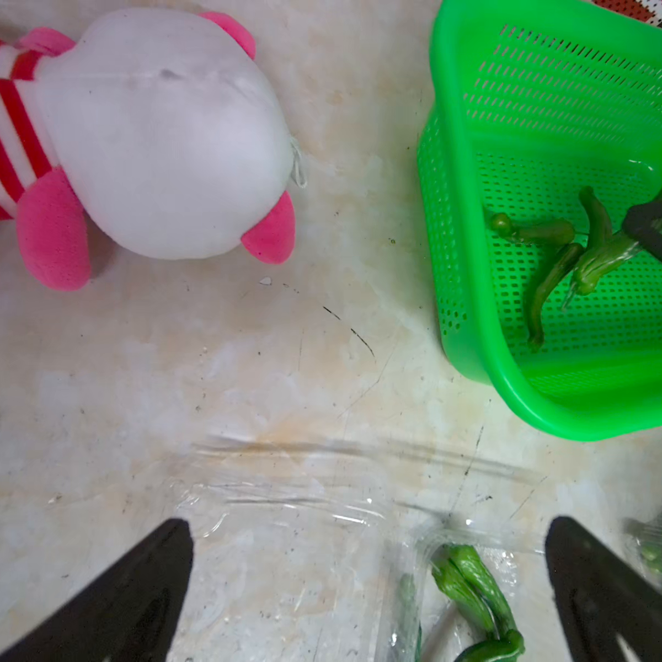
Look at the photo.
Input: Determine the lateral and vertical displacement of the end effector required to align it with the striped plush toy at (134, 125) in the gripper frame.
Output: Approximately 9.9 cm left and 8.9 cm up.
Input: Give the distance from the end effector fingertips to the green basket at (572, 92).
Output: I estimate 36.1 cm.
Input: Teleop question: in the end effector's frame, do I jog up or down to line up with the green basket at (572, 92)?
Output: It's up.
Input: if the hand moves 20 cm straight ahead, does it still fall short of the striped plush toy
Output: no
